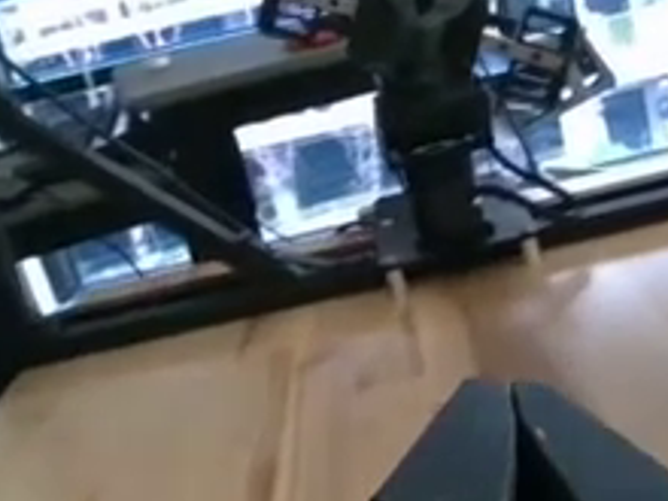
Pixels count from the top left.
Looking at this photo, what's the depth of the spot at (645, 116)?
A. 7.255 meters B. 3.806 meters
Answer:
B
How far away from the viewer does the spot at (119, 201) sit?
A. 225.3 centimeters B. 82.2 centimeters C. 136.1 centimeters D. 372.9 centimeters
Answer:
B
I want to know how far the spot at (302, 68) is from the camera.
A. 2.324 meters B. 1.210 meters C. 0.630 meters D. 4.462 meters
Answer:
B
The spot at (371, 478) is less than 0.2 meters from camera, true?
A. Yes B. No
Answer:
B
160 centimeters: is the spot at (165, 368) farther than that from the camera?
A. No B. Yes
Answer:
A
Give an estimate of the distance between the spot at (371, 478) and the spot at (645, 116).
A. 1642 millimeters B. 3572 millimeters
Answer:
B
